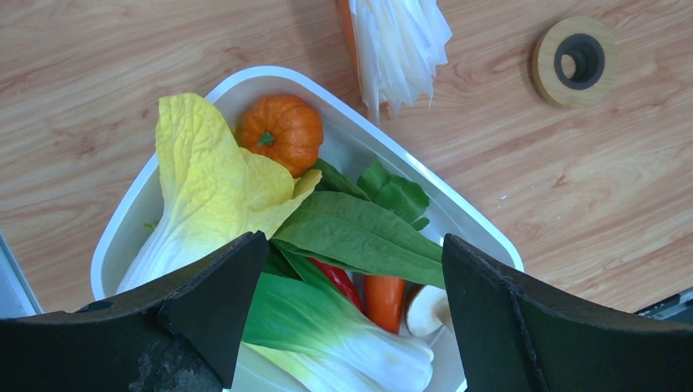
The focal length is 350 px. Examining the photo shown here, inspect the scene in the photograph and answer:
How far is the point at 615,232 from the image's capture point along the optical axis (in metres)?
0.446

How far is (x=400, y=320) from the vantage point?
0.385m

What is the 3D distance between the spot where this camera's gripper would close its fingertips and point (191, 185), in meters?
0.170

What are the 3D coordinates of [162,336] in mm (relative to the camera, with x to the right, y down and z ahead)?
(-40, 29, 73)

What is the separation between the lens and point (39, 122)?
35.3cm

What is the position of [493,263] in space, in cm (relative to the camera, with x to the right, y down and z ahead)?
(4.4, 2.0, 11.0)

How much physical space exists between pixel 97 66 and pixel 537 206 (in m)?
0.510

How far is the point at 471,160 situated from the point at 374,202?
13.4 centimetres

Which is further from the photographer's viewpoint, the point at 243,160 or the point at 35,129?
the point at 35,129

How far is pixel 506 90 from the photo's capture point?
1.345 feet

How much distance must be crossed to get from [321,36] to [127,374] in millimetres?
379

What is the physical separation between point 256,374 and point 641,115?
54.3 centimetres

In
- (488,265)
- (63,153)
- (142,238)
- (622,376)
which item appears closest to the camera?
(622,376)

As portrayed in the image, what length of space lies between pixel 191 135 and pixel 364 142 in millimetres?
159

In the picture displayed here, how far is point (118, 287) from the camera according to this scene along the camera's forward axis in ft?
0.954

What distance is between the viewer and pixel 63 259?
368 millimetres

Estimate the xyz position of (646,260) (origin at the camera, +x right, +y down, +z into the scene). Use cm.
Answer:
(38.3, 8.0, 45.5)

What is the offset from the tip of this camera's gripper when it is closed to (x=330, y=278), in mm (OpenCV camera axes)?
(-22, 65, 217)

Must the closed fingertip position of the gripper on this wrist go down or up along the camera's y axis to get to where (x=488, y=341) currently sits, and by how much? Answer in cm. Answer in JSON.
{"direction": "down", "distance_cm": 2.3}

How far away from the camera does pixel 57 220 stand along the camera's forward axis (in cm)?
36.4

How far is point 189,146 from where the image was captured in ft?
0.854

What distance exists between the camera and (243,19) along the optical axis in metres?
0.368

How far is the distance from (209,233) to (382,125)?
0.218 metres

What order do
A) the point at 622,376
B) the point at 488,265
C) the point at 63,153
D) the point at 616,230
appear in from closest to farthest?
the point at 622,376
the point at 488,265
the point at 63,153
the point at 616,230

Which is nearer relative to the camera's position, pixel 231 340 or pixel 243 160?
pixel 231 340

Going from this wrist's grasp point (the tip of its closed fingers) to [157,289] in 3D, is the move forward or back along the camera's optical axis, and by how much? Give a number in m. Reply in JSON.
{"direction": "back", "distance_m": 0.064}

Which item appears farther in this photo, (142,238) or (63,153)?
(63,153)
